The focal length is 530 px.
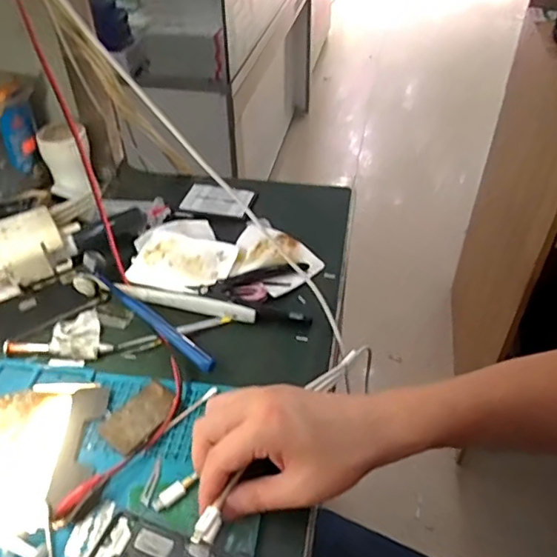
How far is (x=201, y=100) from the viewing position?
1.305m

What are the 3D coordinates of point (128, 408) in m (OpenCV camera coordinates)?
(-0.119, 0.103, 0.424)

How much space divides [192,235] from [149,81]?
0.861 metres

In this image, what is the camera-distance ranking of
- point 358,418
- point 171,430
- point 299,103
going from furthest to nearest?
point 299,103 → point 171,430 → point 358,418

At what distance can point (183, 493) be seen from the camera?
373mm

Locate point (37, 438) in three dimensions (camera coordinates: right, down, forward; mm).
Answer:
(-184, 122, 407)

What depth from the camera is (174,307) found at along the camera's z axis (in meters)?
0.508

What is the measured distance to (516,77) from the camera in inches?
47.15

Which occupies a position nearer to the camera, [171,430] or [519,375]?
[519,375]

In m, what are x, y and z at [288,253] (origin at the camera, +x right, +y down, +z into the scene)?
(0.010, -0.026, 0.553)

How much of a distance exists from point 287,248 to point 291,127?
2.174 meters

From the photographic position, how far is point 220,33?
3.853 feet

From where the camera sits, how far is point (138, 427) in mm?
414

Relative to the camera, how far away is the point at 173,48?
1.221 meters

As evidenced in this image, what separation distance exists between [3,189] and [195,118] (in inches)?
30.07

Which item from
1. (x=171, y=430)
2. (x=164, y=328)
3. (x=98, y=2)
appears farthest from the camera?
(x=98, y=2)

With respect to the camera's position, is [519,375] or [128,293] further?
[128,293]

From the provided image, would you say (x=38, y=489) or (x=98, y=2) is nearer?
(x=38, y=489)

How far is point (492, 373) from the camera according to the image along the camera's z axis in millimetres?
376

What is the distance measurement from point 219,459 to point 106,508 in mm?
98

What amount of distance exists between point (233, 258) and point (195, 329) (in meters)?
0.096

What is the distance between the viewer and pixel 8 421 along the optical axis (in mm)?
419

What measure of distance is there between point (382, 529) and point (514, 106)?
100.2cm
